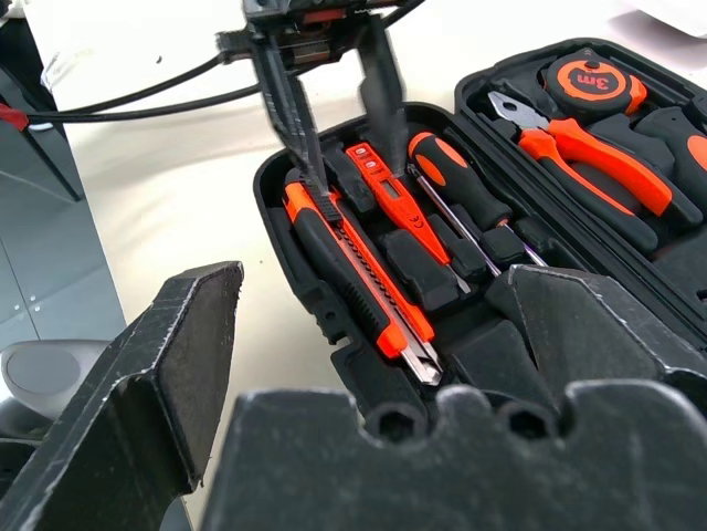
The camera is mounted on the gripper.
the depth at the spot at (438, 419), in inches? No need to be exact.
roughly 2 in
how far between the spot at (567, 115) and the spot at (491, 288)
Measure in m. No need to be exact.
roughly 0.15 m
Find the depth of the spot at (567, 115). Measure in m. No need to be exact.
roughly 0.29 m
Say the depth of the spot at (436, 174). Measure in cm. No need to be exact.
roughly 27 cm
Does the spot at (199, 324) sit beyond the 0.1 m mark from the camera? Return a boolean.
false
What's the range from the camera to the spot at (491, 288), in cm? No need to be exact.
roughly 22 cm
